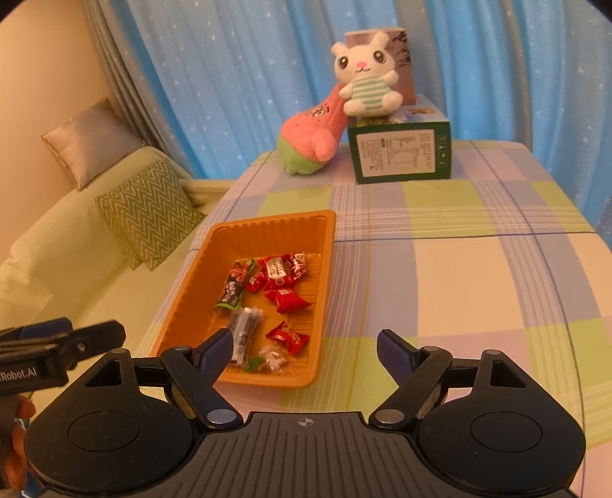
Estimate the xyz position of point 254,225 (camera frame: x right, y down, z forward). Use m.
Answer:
(-0.082, -0.065, 0.460)

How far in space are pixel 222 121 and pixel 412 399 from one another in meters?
1.330

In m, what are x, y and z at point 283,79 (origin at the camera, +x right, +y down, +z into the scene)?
(-0.070, -0.621, 0.815)

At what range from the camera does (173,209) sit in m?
1.205

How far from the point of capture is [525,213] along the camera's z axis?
40.4 cm

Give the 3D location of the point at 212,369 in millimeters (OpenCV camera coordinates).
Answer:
(-34, 38, 98)

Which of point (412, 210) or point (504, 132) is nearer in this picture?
point (412, 210)

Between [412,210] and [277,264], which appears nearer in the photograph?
[277,264]

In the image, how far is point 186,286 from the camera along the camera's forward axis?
1.271 feet

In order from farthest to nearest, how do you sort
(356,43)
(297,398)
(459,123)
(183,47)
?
(183,47)
(459,123)
(356,43)
(297,398)

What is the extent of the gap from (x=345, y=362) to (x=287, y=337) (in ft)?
0.257

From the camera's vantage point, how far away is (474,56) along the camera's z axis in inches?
21.43

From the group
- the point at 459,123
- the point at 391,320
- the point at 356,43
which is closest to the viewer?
the point at 391,320

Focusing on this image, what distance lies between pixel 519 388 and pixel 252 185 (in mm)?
705

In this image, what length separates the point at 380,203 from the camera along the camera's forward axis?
51.6 centimetres

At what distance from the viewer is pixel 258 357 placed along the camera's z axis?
343 millimetres

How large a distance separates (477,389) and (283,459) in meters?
0.053

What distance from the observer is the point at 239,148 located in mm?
1235

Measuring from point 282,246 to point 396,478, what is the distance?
17.34 inches

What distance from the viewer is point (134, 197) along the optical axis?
1.061m

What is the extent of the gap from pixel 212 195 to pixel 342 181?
2.777 ft

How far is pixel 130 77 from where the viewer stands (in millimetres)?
1036

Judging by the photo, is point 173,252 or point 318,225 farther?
point 173,252
